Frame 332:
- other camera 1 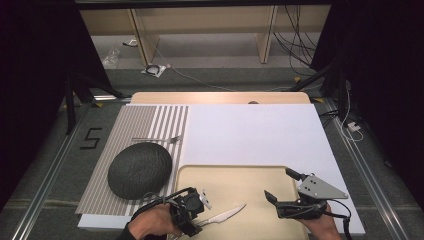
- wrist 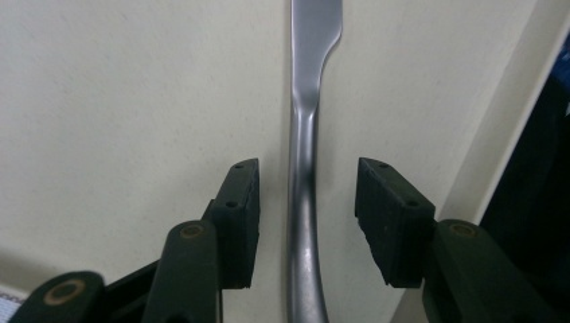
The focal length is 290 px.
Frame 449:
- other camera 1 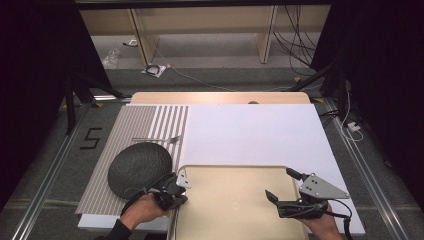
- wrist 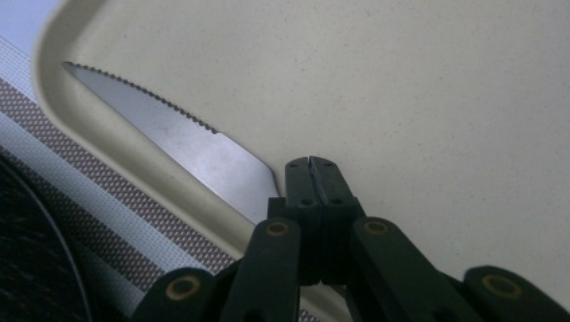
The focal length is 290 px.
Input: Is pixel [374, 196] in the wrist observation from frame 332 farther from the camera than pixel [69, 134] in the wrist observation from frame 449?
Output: No.
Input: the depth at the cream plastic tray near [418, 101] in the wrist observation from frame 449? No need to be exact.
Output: About 121 mm.
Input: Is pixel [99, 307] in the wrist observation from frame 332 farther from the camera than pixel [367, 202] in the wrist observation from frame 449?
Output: No.
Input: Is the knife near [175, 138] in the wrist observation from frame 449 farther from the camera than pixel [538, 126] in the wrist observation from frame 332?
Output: No.
